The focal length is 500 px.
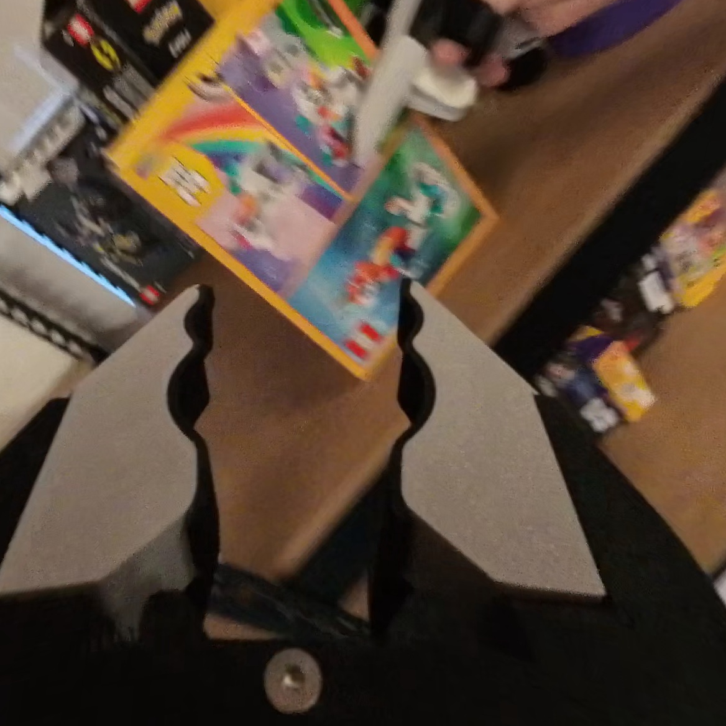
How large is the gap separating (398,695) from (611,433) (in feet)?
2.59

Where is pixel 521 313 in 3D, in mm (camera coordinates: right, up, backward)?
(90, 30, -302)

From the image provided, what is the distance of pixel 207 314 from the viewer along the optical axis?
0.12 m

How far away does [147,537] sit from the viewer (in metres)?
0.07

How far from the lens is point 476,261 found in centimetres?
33.0

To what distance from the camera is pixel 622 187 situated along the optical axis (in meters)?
0.30

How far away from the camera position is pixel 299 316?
28.9 centimetres

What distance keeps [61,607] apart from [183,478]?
2.2 cm

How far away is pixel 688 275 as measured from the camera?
0.74 meters

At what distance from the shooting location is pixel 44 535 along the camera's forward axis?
0.07m

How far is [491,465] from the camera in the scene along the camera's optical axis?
8.2 cm

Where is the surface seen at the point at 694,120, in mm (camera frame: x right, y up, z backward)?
(188, 141, -302)

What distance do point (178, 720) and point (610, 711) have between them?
0.141 feet

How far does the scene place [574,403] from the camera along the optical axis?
701 mm

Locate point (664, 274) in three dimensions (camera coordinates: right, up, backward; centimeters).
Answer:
(41.3, 12.8, -74.2)

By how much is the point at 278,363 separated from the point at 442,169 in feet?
0.63
